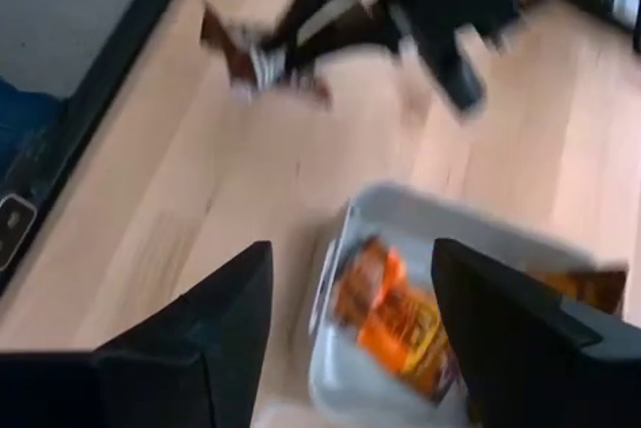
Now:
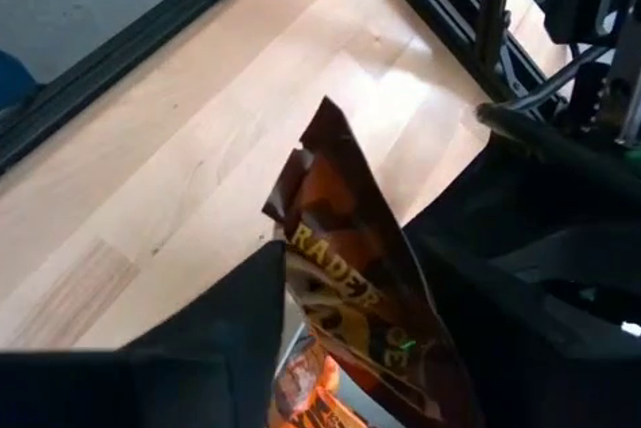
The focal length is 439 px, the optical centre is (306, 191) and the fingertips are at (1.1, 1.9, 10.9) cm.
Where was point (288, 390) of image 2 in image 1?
[361, 288]
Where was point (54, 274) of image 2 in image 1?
[134, 249]
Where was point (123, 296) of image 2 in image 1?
[195, 251]
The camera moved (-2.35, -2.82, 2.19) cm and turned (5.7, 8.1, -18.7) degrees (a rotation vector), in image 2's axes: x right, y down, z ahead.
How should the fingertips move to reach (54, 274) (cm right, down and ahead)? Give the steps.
In image 1: (134, 249)
Lens distortion: small
With the camera's turn undone = (134, 249) rotated by (-5.7, -8.1, 18.7) degrees = (38, 225)
Parallax in y = 225 − 274 = -49 px
Pixels from centre = 225 − 191 = 34 px
Depth = (focal length × move down − pixels from centre × move ahead) ÷ parallax = (439 × (-2.82) − 34 × 2.19) ÷ (-49) = (-1237.98 − 74.46) ÷ (-49) = -1312.44 ÷ (-49) = 26.8 cm
Right of the camera ≈ -15.6 cm
Down from the camera ≈ 5.1 cm
Offset = (right, down, depth) − fingertips = (-15.6, 5.1, 26.8) − (1.1, 1.9, 10.9) = (-16.7, 3.2, 15.9) cm
Between the fingers? no
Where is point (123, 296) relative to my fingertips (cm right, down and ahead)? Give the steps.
In image 1: (195, 251)
Lens distortion: small
With the camera's turn undone = (195, 251) rotated by (-5.7, -8.1, 18.7) degrees = (103, 248)
Parallax in y = 248 − 296 = -48 px
Pixels from centre = 248 − 191 = 57 px
Depth = (focal length × move down − pixels from centre × move ahead) ÷ parallax = (439 × (-2.82) − 57 × 2.19) ÷ (-48) = (-1237.98 − 124.83) ÷ (-48) = -1362.81 ÷ (-48) = 28.4 cm
Right of the camera = (x − centre x) × depth ÷ focal length = (123 − 306) × 28.4 ÷ 439 = -11.8 cm
Down from the camera = (y − centre y) × depth ÷ focal length = (296 − 191) × 28.4 ÷ 439 = 6.8 cm
Offset = (right, down, depth) − fingertips = (-11.8, 6.8, 28.4) − (1.1, 1.9, 10.9) = (-12.9, 4.9, 17.5) cm
Between the fingers? no
